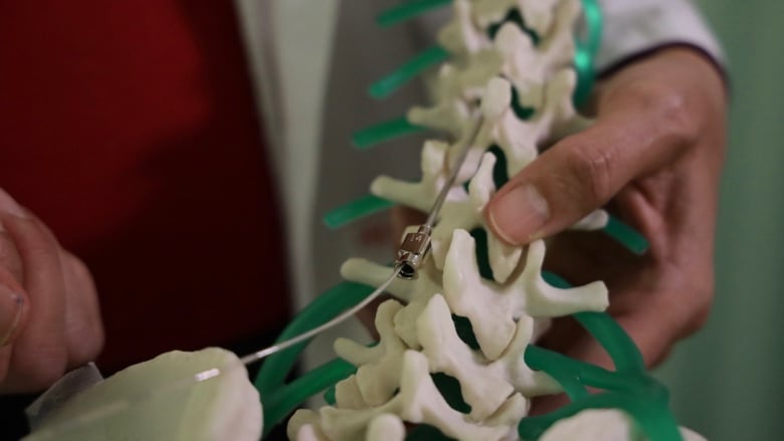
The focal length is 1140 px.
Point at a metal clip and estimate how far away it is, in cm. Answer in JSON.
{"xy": [413, 252], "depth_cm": 35.4}
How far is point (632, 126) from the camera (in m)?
0.41
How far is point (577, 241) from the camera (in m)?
0.47
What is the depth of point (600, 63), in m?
0.53
